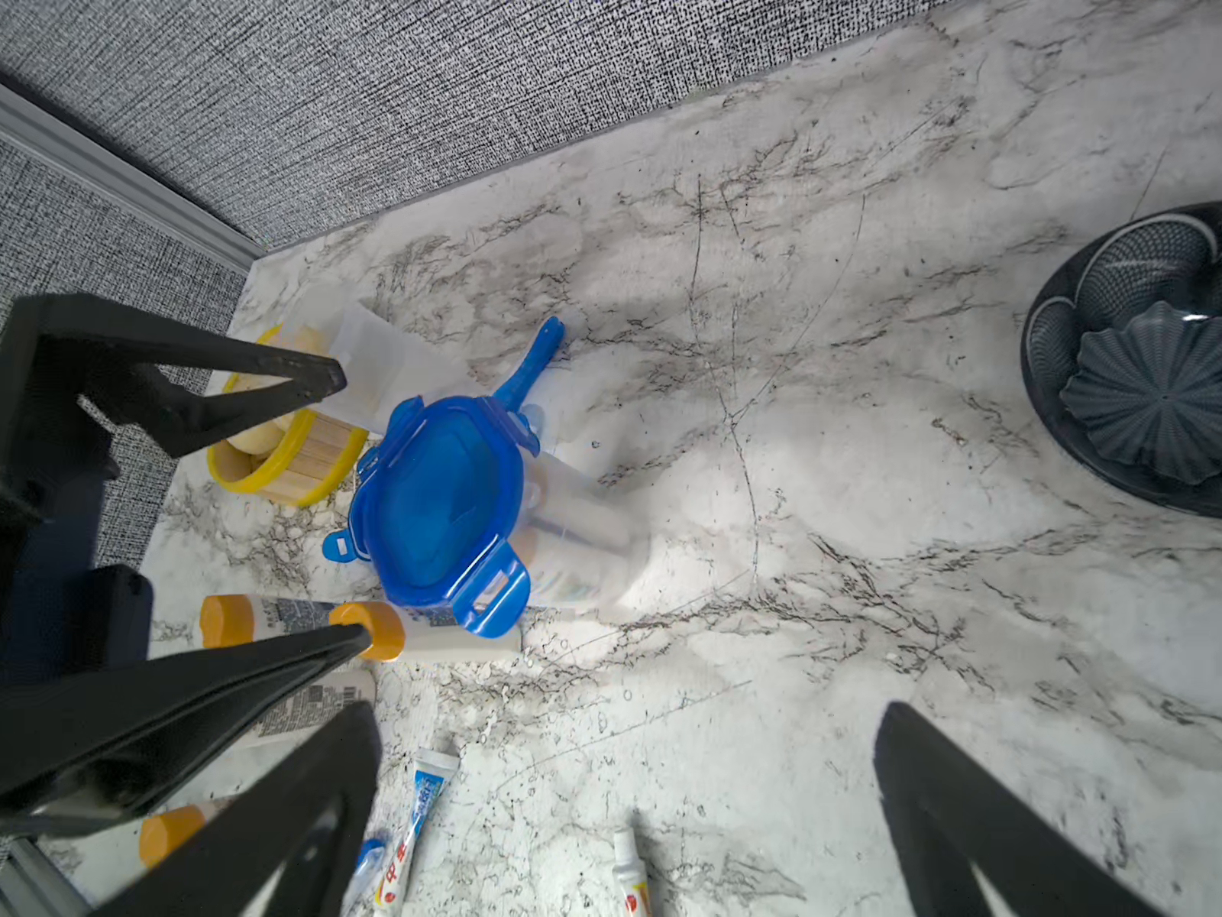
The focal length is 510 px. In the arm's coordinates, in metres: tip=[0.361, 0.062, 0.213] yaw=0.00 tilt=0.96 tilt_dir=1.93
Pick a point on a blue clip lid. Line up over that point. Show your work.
Blue clip lid: at (437, 501)
Where the gripper would land: (812, 702)
Gap right in the image ≈ -0.121 m
Gap up in the image ≈ 0.074 m
Image right, in the arm's axes = (cos(yaw), sin(yaw)) = (cos(0.00), sin(0.00)) = (1.000, 0.000)
Image up, in the arm's axes = (-sin(yaw), cos(yaw)) = (0.000, 1.000)
Move = gap right × image right + gap up × image up = -0.121 × (1.000, 0.000) + 0.074 × (0.000, 1.000) = (-0.121, 0.074) m
Goal = tip + move = (0.361, 0.062) + (-0.121, 0.074) = (0.240, 0.136) m
Distance to move = √((-0.121)² + 0.074²) = 0.142 m
Already lined up (within 0.02 m)? 0.142 ≥ 0.02, so no
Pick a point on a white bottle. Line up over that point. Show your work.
White bottle: at (630, 873)
Where the gripper would land: (812, 702)
Gap right in the image ≈ -0.097 m
Gap up in the image ≈ -0.076 m
Image right, in the arm's axes = (cos(yaw), sin(yaw)) = (cos(0.00), sin(0.00)) = (1.000, 0.000)
Image up, in the arm's axes = (-sin(yaw), cos(yaw)) = (0.000, 1.000)
Move = gap right × image right + gap up × image up = -0.097 × (1.000, 0.000) + (-0.076) × (0.000, 1.000) = (-0.097, -0.076) m
Goal = tip + move = (0.361, 0.062) + (-0.097, -0.076) = (0.264, -0.014) m
Distance to move = √((-0.097)² + (-0.076)²) = 0.123 m
Already lined up (within 0.02 m)? 0.123 ≥ 0.02, so no
